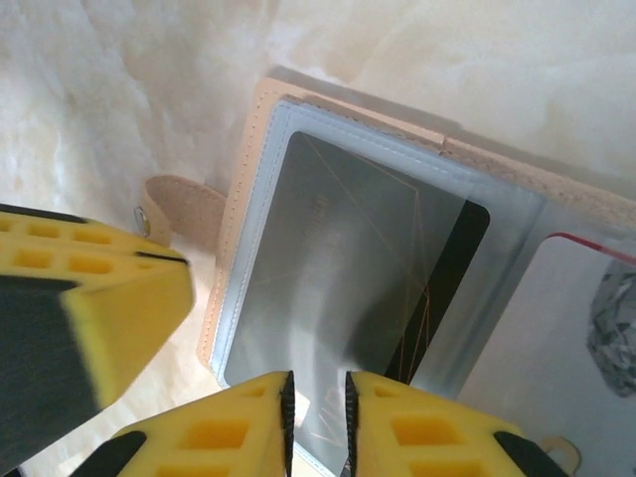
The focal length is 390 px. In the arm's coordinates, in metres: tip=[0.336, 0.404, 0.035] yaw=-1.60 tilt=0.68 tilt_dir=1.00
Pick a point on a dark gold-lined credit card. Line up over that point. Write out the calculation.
Dark gold-lined credit card: at (449, 249)
Spot straight below the gripper: (348, 370)
Error right in the image ≈ 0.025 m
Error up in the image ≈ 0.034 m
Image right, in the arm's axes = (cos(yaw), sin(yaw)) = (cos(-1.60), sin(-1.60)) = (-0.029, -1.000)
Image up, in the arm's axes = (-sin(yaw), cos(yaw)) = (1.000, -0.029)
Move = error right × image right + error up × image up = 0.025 × (-0.029, -1.000) + 0.034 × (1.000, -0.029) = (0.033, -0.026) m
Goal = tip + move = (0.336, 0.404) + (0.033, -0.026) = (0.369, 0.378) m
Distance to move = √(0.033² + (-0.026)²) = 0.042 m
Lined up before moving (within 0.02 m)? 0.042 ≥ 0.02, so no
